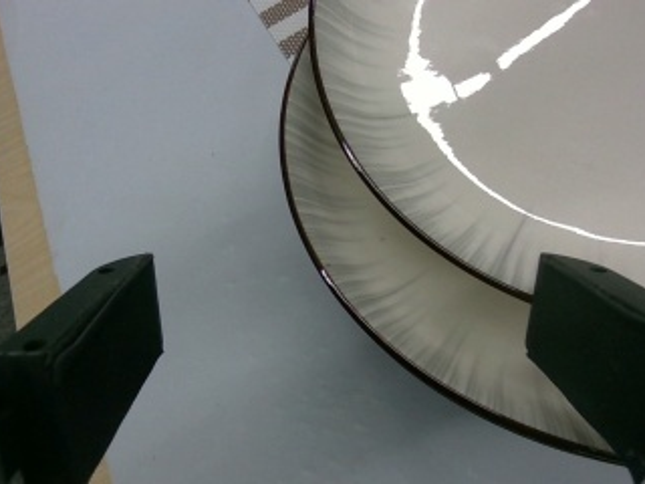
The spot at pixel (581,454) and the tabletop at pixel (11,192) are 0.264 metres apart.
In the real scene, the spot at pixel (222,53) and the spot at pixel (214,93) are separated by 0.023 metres, point to point.
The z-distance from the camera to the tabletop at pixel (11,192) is 0.224 metres.
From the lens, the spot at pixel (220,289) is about 0.161 metres away.
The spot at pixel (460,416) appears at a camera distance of 0.132 metres.
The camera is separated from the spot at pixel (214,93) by 0.195 metres.
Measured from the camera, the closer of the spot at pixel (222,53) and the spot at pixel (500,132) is the spot at pixel (500,132).
